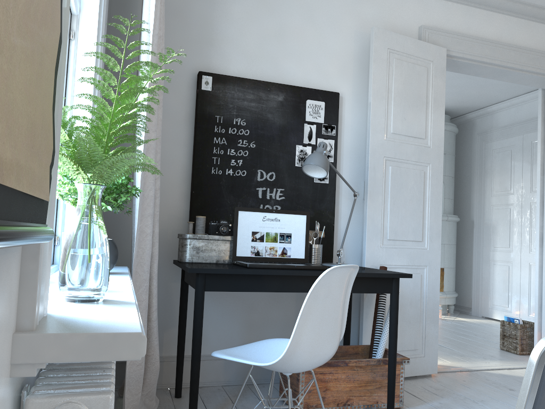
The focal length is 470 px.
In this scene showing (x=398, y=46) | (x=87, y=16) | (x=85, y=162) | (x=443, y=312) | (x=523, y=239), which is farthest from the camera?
(x=443, y=312)

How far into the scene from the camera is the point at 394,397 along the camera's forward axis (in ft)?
8.03

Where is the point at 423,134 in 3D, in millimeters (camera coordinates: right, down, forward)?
(1062, -551, 3308)

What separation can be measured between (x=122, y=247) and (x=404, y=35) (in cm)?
234

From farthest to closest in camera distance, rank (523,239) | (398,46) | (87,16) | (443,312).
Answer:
1. (443,312)
2. (523,239)
3. (398,46)
4. (87,16)

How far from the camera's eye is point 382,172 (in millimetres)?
3132

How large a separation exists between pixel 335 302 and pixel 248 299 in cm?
128

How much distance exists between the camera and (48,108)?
0.62m

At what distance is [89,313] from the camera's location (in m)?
0.87

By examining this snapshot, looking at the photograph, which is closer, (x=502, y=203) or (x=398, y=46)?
(x=398, y=46)

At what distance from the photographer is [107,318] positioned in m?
0.83

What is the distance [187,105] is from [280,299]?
1.35 metres

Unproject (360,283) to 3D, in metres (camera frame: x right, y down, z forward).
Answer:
(0.45, 0.36, 2.42)

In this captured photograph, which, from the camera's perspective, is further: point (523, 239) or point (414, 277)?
point (523, 239)

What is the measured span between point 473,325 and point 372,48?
151 inches

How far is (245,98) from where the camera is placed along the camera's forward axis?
2968 millimetres

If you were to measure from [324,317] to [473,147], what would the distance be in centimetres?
576

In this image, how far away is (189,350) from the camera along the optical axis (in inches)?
112

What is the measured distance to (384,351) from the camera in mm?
2761

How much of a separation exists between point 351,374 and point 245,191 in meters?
1.23

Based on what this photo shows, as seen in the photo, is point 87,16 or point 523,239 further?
point 523,239

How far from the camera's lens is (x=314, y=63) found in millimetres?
3186

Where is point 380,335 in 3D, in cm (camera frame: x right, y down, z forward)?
(65, 74, 283)
